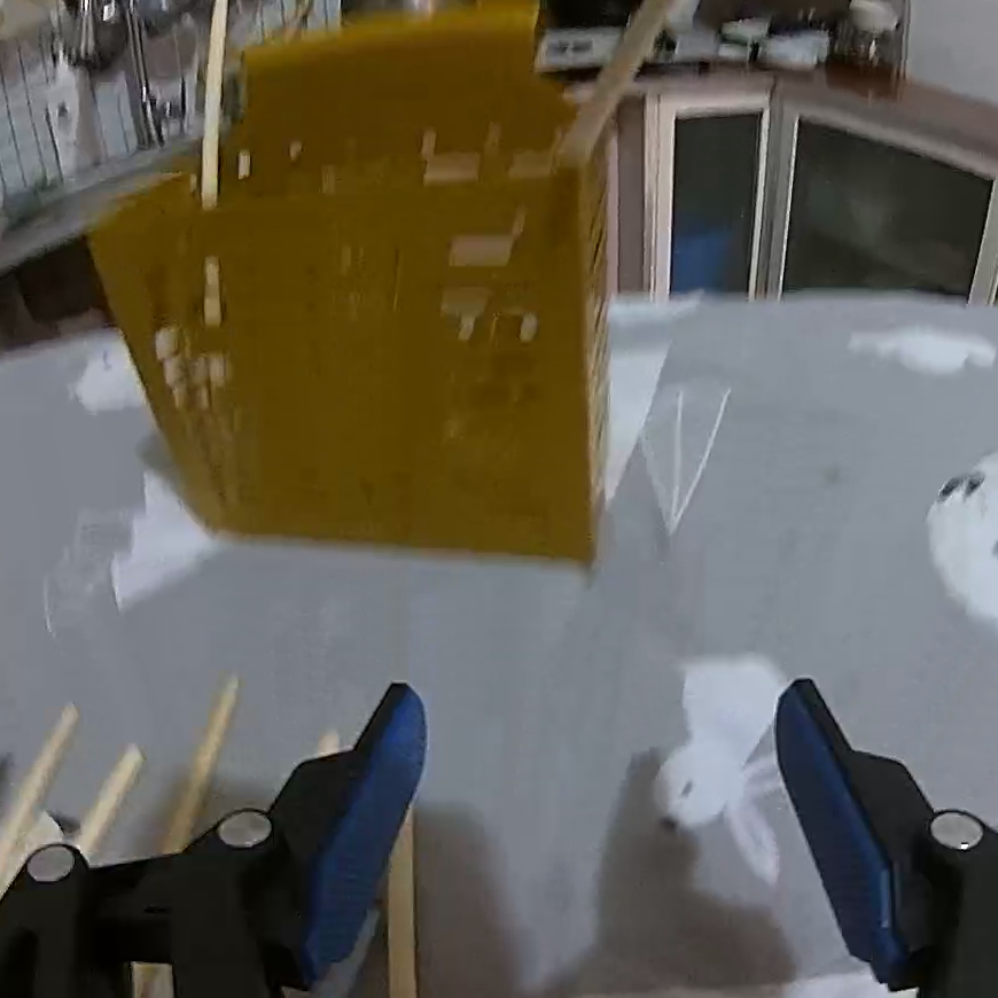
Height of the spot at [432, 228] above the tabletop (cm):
10.9
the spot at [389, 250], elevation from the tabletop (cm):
10.4
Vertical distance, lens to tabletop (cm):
16.5
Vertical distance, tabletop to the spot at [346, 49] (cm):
15.1
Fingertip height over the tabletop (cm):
5.1
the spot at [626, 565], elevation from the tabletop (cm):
0.0
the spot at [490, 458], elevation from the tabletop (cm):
3.8
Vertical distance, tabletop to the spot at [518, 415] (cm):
5.4
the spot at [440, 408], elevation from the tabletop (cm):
5.6
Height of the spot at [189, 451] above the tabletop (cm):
3.7
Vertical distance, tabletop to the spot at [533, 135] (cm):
11.5
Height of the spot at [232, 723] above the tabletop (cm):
0.0
